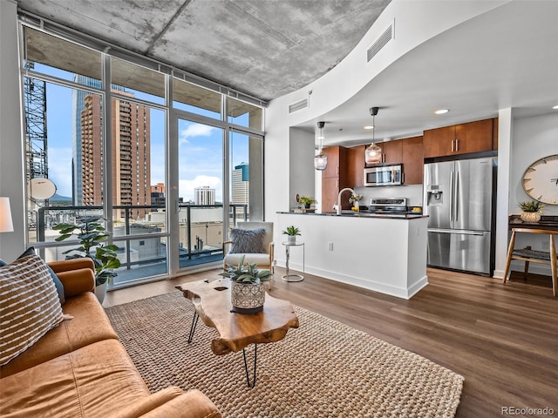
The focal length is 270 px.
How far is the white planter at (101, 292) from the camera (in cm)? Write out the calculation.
Opposite edges: (106, 281), (101, 304)
Physical span ≈ 24.6 cm
Span in pixels = sqrt((106 - 101)^2 + (304 - 281)^2) = 24 px
Depth = focal length * physical span / span in pixels = 270 * 24.6 / 24 = 276.8 cm
